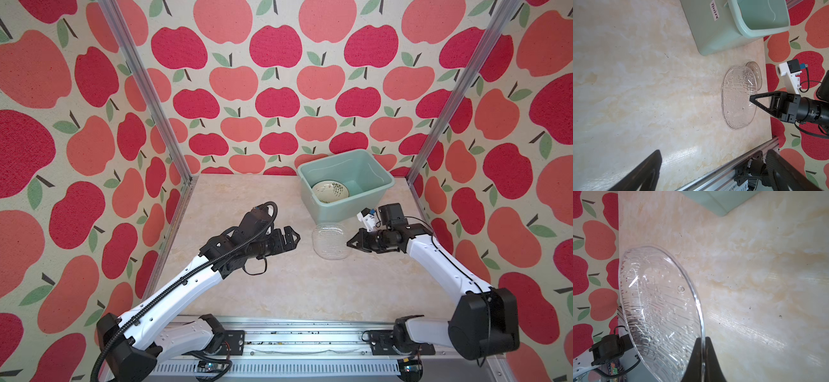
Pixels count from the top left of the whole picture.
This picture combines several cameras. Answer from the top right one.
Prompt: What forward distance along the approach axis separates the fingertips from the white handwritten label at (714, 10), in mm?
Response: roughly 255 mm

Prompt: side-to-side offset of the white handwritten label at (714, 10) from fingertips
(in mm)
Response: right by 5 mm

